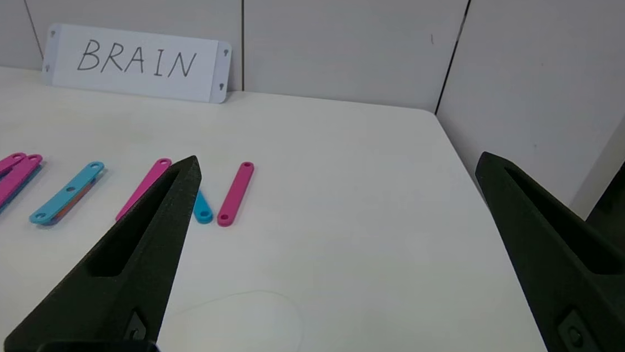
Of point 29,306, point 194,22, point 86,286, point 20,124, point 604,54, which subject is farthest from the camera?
point 194,22

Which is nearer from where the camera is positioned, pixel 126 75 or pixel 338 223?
pixel 338 223

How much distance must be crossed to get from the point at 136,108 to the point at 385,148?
43.1cm

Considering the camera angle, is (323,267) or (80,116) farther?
(80,116)

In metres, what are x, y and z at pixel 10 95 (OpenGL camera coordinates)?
(-0.526, 0.140, -0.625)

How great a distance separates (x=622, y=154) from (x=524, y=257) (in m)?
0.37

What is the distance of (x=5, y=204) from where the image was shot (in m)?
0.40

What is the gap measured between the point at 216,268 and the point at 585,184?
39.6 centimetres

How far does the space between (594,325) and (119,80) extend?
0.75 m

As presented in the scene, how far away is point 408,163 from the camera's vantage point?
55.4 cm

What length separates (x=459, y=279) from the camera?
1.195 feet

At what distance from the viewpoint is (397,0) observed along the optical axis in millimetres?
630

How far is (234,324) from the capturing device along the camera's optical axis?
11.90 inches

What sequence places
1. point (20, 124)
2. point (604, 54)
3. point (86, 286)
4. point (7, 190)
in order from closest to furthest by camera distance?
1. point (86, 286)
2. point (604, 54)
3. point (7, 190)
4. point (20, 124)

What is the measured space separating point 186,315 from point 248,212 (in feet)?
0.47

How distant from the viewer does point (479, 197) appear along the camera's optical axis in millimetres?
493

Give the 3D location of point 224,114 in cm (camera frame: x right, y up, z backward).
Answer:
(-15.5, 10.7, -63.6)

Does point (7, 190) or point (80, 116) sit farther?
point (80, 116)

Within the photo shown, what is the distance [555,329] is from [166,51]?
2.368ft

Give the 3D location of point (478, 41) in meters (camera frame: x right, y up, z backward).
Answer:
(0.272, 0.220, -0.597)

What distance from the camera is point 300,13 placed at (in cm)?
64.6

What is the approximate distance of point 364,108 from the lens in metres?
0.72

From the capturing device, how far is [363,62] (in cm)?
69.0
